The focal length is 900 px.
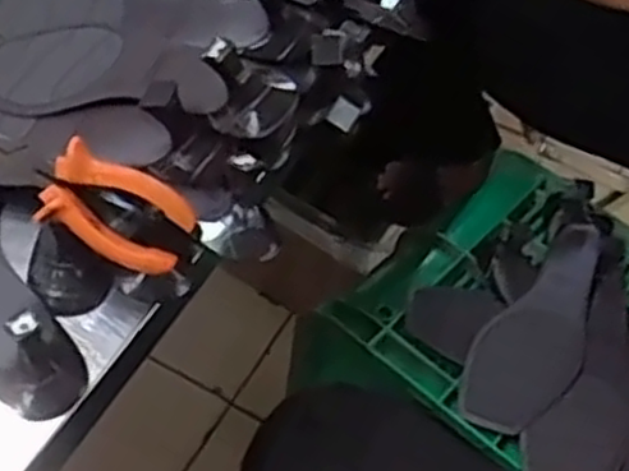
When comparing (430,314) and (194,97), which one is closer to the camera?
(194,97)

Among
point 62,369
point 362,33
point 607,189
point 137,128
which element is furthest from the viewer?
point 607,189

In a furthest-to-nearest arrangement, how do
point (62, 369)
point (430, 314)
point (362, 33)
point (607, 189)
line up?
point (607, 189) → point (430, 314) → point (362, 33) → point (62, 369)

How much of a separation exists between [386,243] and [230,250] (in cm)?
81.3

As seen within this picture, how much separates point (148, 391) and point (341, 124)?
852 mm

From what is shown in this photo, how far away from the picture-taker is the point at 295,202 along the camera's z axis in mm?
1280

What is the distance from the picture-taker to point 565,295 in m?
0.817

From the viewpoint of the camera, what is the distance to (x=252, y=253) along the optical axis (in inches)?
20.24

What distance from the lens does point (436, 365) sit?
78.5cm

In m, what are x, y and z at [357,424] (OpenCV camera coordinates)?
(0.032, 0.144, 0.693)

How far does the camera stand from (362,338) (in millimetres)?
795

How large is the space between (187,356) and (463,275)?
26.69 inches

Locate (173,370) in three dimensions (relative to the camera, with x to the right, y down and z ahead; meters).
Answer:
(-0.222, 0.212, 1.410)

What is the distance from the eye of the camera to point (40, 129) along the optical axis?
0.578 meters

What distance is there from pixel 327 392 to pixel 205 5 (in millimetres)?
307

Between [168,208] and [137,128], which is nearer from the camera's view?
[168,208]

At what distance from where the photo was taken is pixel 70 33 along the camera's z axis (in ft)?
2.006

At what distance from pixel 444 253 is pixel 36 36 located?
0.436 m

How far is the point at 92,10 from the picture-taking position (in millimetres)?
617

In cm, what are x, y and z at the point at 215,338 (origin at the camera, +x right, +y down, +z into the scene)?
(-15.9, 16.5, 143.8)

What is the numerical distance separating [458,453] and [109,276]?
12.06 inches

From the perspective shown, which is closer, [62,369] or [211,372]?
[62,369]

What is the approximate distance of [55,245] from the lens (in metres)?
0.528
